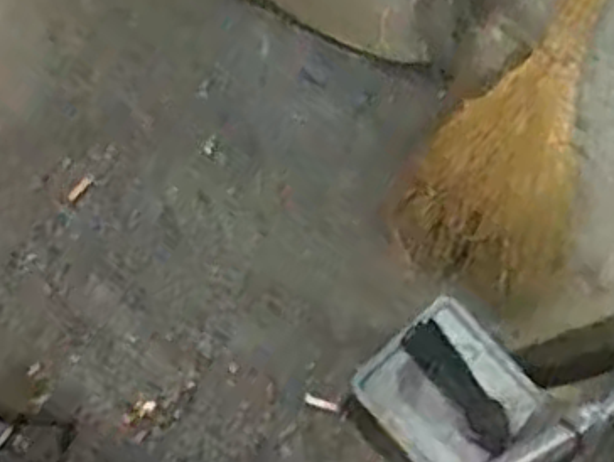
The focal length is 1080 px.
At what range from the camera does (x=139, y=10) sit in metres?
1.44

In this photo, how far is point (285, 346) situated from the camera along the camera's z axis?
1373 millimetres

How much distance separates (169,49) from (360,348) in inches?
18.65

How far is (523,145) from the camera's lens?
1440 mm

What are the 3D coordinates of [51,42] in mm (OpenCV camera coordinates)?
(-333, -245, 1409)

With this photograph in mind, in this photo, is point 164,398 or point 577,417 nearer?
point 577,417

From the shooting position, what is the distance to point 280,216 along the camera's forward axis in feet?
4.69

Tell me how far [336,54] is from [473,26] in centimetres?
22.6

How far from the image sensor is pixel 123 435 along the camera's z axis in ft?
4.30

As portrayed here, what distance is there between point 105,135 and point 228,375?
0.35 m

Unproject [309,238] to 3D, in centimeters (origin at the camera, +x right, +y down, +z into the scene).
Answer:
(0.3, 1.0, 142.4)

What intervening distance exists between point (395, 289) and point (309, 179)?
0.19 metres

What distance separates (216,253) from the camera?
1.41m

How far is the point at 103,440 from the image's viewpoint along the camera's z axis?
130.6 cm

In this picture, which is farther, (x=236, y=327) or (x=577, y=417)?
(x=236, y=327)

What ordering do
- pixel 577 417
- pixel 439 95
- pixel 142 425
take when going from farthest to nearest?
pixel 439 95 → pixel 142 425 → pixel 577 417

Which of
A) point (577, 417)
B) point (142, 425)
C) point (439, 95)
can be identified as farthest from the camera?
point (439, 95)

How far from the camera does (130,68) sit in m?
1.44

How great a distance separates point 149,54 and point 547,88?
21.64 inches

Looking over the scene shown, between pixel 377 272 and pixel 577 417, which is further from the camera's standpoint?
pixel 377 272

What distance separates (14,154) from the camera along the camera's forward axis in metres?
1.37

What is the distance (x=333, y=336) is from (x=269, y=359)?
0.287 feet

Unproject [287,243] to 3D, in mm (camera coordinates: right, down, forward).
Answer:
(-25, 17, 1420)
